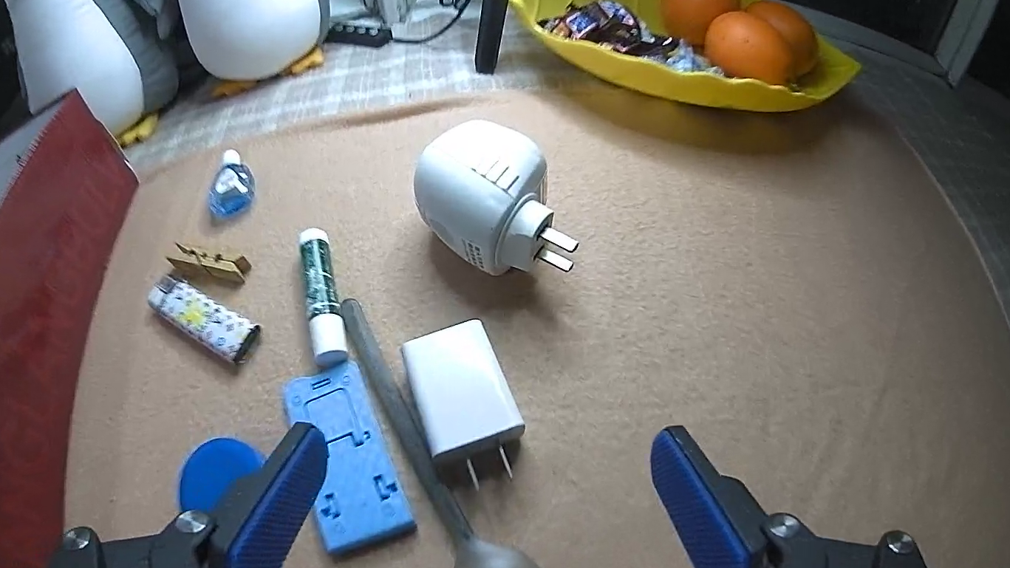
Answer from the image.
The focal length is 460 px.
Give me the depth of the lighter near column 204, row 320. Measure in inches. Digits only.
7.8
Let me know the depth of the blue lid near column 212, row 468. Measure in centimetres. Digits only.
15.8
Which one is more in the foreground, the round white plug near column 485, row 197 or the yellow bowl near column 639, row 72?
round white plug
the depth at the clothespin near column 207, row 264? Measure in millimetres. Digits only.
213
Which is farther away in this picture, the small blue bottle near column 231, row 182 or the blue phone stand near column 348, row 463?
small blue bottle
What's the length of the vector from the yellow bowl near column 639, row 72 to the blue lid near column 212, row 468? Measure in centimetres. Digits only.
30.4
